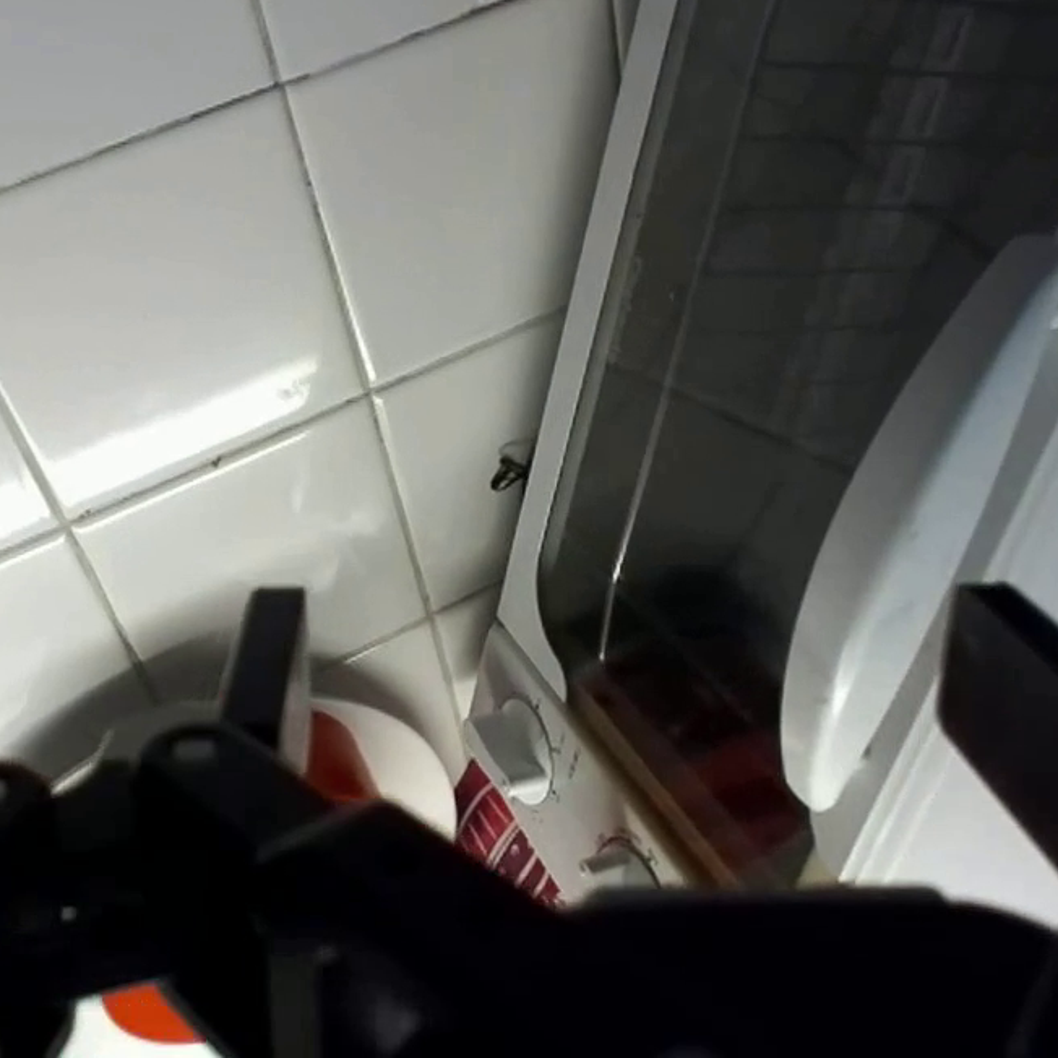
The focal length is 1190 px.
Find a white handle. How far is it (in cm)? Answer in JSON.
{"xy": [924, 479], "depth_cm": 24.1}
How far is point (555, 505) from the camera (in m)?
0.426
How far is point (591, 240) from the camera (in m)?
0.388
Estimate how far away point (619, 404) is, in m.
0.405
